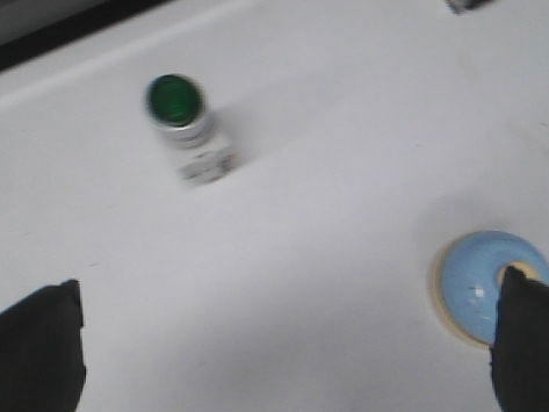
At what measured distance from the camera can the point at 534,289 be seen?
8.8 centimetres

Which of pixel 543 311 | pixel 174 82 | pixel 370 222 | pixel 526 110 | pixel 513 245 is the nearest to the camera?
pixel 543 311

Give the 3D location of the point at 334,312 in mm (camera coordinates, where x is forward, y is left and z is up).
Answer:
(304, -32, -57)

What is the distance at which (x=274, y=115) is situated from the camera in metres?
0.332

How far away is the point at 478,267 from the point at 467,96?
113 millimetres

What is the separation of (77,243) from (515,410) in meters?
0.261

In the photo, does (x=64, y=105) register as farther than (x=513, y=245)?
Yes

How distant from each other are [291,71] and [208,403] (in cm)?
19.2

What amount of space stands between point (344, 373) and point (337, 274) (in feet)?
0.166

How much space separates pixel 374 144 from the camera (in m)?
0.330

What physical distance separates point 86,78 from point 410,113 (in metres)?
0.191

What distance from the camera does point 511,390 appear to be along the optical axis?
0.299ft

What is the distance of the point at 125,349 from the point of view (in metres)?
0.295

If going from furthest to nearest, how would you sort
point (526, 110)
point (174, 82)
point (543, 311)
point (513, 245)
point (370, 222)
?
point (526, 110) > point (370, 222) > point (513, 245) > point (174, 82) > point (543, 311)

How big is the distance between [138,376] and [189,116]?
13.6 centimetres

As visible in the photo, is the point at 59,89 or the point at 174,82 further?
the point at 59,89

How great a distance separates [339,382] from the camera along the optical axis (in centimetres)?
29.5

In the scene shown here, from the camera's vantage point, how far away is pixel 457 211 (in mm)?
321

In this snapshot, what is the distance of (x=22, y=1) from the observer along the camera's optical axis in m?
0.279

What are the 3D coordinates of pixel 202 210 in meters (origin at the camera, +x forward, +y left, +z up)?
(0.316, 0.040, -0.003)

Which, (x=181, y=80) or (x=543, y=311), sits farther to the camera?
(x=181, y=80)

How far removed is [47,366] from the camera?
0.086 metres

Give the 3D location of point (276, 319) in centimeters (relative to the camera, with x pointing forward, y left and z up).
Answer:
(30.2, -0.1, -6.0)
